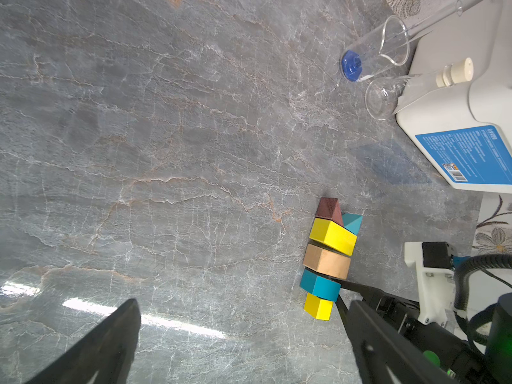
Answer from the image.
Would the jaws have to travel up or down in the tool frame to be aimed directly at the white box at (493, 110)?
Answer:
Up
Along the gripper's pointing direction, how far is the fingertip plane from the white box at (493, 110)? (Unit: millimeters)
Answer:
240 millimeters
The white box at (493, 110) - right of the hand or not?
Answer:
Yes
